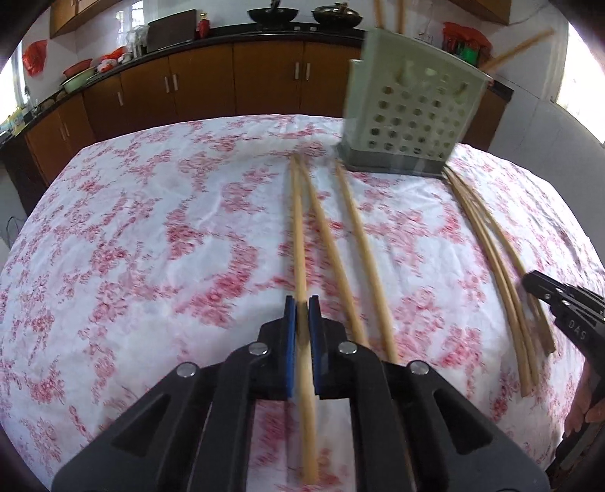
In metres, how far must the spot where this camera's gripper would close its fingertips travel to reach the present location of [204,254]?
0.07

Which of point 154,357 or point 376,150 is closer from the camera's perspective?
point 154,357

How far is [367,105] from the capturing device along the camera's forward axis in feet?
0.52

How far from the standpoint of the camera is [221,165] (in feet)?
0.67

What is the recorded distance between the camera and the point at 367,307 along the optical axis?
0.13 meters

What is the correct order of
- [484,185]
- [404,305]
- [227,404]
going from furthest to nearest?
[484,185] → [404,305] → [227,404]

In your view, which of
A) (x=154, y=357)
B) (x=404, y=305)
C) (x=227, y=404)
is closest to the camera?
(x=227, y=404)

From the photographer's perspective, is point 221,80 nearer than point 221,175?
No

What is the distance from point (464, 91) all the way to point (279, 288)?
9.07 inches

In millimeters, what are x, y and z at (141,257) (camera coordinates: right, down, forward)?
(-112, 8, 135)

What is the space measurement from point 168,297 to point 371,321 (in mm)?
119

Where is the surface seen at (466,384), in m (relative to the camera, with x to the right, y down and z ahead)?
(0.100, 0.083, 0.095)

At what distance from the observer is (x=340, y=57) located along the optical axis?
89.4cm

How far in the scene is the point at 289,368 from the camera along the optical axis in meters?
0.07

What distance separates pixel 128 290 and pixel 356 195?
18.7 centimetres

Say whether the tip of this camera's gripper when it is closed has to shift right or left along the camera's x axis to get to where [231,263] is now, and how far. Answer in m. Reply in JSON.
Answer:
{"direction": "left", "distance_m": 0.043}

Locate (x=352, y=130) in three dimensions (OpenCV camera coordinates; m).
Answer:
(0.047, -0.106, 0.191)

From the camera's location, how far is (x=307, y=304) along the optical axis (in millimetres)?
125

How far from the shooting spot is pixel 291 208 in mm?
172

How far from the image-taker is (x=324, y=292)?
0.13 m

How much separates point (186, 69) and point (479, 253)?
1403 millimetres

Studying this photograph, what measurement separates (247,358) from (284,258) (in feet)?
0.27

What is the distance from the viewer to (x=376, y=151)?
0.20 m

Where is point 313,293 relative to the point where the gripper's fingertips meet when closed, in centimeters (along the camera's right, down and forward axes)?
(0.7, -0.8, 0.0)

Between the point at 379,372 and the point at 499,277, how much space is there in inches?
6.34

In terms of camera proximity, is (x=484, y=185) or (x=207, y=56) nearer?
(x=484, y=185)

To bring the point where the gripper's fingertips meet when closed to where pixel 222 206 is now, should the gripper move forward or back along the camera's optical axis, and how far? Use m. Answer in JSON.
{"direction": "forward", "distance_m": 0.039}
